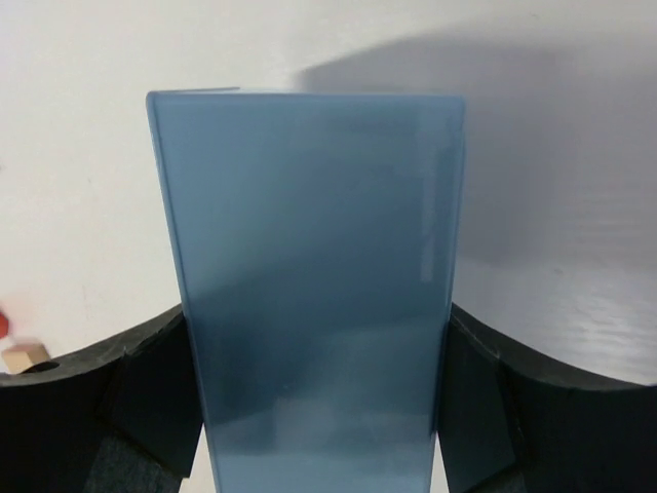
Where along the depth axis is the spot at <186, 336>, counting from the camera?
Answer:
About 10.7 cm.
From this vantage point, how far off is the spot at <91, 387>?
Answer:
The spot at <91, 387> sits about 6.7 cm away.
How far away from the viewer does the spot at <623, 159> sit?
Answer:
Maybe 12.9 cm.
